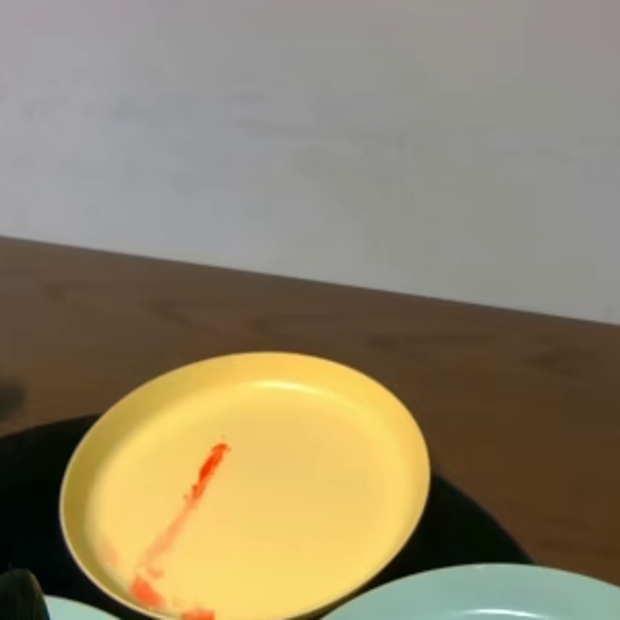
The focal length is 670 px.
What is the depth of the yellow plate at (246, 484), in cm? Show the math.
Actual size ≈ 17.8 cm
Edges: (63, 491), (426, 491)
Apparent size = 426 - 63 = 363 px
Depth = focal length * actual size / apparent size = 670 * 17.8 / 363 = 32.9 cm
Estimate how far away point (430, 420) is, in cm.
44.8
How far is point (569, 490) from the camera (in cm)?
39.2
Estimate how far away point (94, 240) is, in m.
0.686
